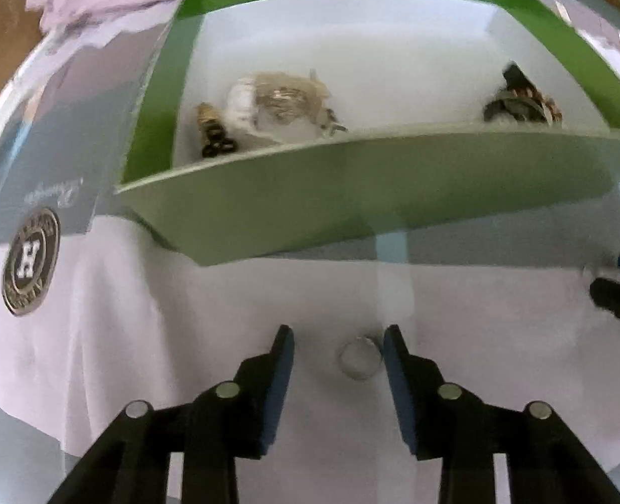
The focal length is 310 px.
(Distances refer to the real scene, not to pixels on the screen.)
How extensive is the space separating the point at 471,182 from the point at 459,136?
3.4cm

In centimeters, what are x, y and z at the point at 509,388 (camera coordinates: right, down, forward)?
(9.2, 6.4, 11.1)

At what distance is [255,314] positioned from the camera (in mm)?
134

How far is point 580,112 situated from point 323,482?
28.5cm

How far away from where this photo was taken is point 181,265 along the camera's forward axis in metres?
0.14

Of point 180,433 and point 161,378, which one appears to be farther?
point 161,378

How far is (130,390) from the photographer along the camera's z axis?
108 mm

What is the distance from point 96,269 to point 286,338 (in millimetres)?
96

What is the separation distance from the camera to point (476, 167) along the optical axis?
3.84 inches

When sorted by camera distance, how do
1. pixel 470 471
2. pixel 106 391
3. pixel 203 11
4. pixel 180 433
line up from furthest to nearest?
1. pixel 203 11
2. pixel 106 391
3. pixel 180 433
4. pixel 470 471

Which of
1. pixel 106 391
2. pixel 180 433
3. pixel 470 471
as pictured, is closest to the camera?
pixel 470 471

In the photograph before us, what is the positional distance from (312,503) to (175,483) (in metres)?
0.06

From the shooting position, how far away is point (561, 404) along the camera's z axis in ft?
0.34

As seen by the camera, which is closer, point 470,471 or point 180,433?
point 470,471

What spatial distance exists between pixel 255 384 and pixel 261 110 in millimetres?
144

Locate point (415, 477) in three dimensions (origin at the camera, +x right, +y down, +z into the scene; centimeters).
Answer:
(4.3, 9.8, 10.1)

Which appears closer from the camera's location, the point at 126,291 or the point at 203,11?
the point at 126,291

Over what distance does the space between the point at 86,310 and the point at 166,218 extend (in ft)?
0.23

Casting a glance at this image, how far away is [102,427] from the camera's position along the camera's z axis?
0.10m

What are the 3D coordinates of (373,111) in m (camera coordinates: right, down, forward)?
(0.037, -0.086, 0.172)

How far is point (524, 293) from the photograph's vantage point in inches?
4.99

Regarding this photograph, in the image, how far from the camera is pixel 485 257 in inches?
5.33

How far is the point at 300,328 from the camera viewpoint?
131 mm
